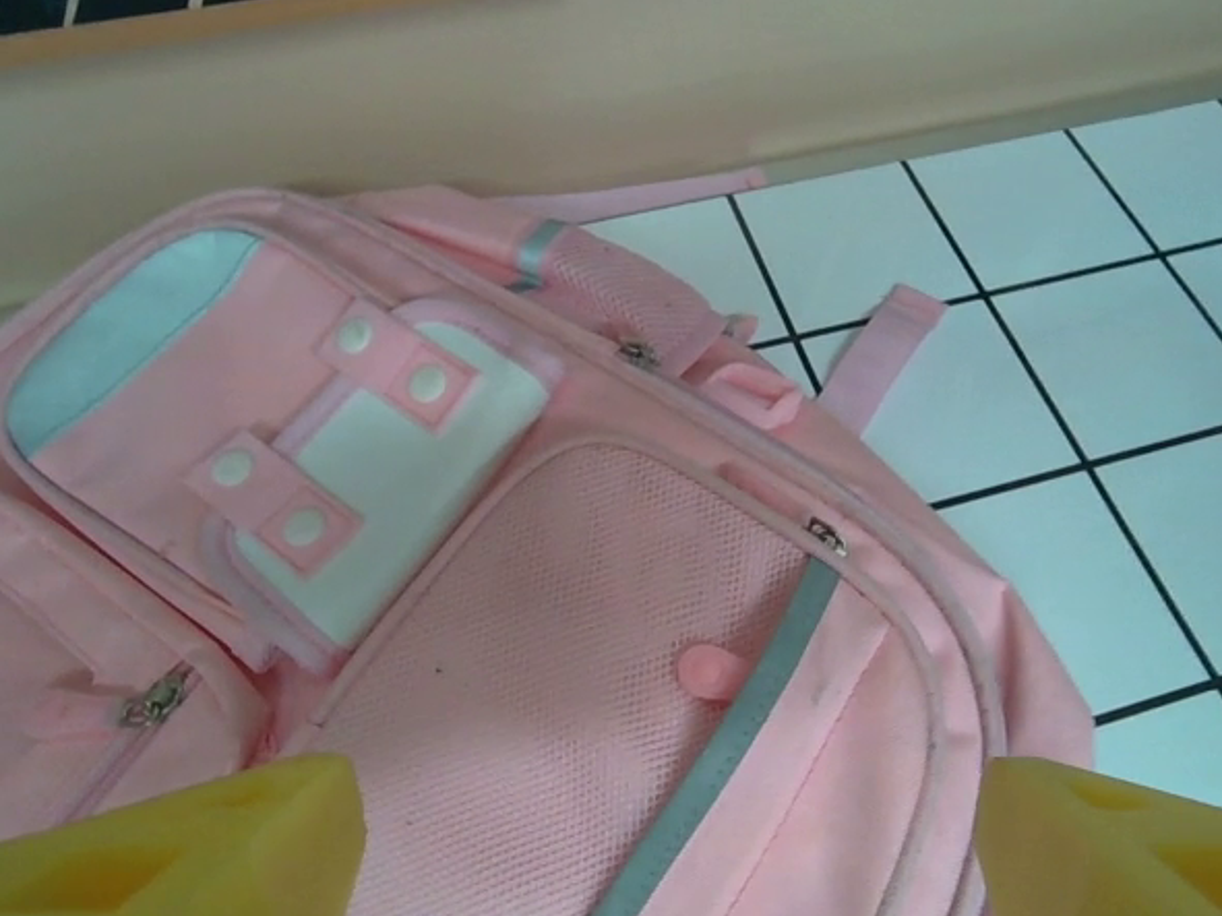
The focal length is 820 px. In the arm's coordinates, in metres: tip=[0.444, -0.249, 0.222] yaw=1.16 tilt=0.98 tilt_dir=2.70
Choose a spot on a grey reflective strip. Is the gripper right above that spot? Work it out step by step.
Grey reflective strip: at (677, 821)
Spot straight below the gripper: (645, 882)
Gap right in the image: about 0.008 m
Gap up in the image: about 0.014 m
Image right, in the arm's axes = (cos(yaw), sin(yaw)) = (cos(1.16), sin(1.16)) = (0.399, 0.917)
Image up, in the arm's axes = (-sin(yaw), cos(yaw)) = (-0.917, 0.399)
Move = gap right * image right + gap up * image up = 0.008 * (0.399, 0.917) + 0.014 * (-0.917, 0.399) = (-0.010, 0.013) m
New position = tip + move = (0.444, -0.249) + (-0.010, 0.013) = (0.434, -0.236) m
Distance to move = sqrt((-0.010)^2 + 0.013^2) = 0.016 m
Lined up (within 0.02 m)? 0.016 < 0.02, so yes
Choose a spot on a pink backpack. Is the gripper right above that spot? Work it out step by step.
Pink backpack: at (410, 482)
Spot straight below the gripper: (645, 882)
Gap right in the image: about -0.074 m
Gap up in the image: about 0.113 m
Image right, in the arm's axes = (cos(yaw), sin(yaw)) = (cos(1.16), sin(1.16)) = (0.399, 0.917)
Image up, in the arm's axes = (-sin(yaw), cos(yaw)) = (-0.917, 0.399)
Move = gap right * image right + gap up * image up = -0.074 * (0.399, 0.917) + 0.113 * (-0.917, 0.399) = (-0.133, -0.023) m
New position = tip + move = (0.444, -0.249) + (-0.133, -0.023) = (0.311, -0.272) m
Distance to move = sqrt((-0.133)^2 + (-0.023)^2) = 0.135 m
Lined up (within 0.02 m)? 0.135 >= 0.02, so no
